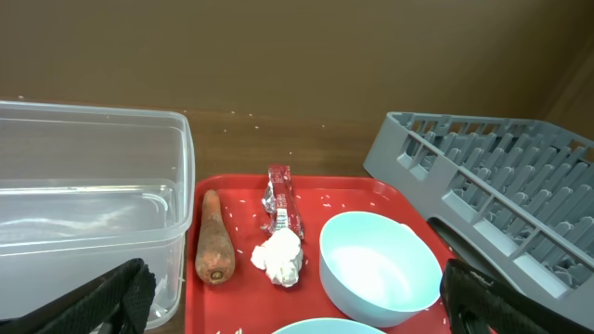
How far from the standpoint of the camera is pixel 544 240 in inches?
11.58

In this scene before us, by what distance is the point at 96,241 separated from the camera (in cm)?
17.3

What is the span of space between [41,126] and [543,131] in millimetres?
893

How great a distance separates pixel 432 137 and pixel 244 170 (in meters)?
0.350

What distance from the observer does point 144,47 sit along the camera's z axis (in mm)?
503

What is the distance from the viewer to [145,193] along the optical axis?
35.5 cm

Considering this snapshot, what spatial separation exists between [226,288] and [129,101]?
0.427 metres

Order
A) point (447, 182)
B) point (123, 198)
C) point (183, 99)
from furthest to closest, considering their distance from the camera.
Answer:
point (183, 99) > point (447, 182) > point (123, 198)

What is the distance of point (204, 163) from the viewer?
0.440m

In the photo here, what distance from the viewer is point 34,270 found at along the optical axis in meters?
0.176

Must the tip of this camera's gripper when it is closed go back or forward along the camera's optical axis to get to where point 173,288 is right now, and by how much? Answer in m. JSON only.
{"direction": "forward", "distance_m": 0.140}

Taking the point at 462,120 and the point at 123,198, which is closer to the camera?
the point at 123,198

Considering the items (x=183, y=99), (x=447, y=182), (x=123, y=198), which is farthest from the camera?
(x=183, y=99)

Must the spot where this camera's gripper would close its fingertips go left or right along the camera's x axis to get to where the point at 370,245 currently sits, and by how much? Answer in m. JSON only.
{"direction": "right", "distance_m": 0.083}

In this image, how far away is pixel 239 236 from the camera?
330 mm

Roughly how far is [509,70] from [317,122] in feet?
1.735

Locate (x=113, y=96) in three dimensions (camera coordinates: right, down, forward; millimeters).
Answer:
(-328, -126, 531)

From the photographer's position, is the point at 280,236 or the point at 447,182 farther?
the point at 447,182

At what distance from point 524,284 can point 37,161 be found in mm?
517

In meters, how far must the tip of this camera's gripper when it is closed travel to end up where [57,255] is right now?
0.159

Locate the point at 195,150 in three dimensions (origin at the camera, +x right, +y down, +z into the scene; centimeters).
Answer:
(-15.9, -2.6, 46.4)

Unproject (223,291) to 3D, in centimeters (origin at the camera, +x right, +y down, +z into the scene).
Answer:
(-6.8, 11.2, 27.1)

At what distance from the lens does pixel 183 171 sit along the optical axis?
272 millimetres

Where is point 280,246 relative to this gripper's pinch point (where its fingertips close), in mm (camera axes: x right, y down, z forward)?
(-16, 44, 203)

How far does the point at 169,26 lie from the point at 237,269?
0.421m

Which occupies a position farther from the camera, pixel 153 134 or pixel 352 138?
pixel 352 138

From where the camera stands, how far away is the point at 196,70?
0.548 m
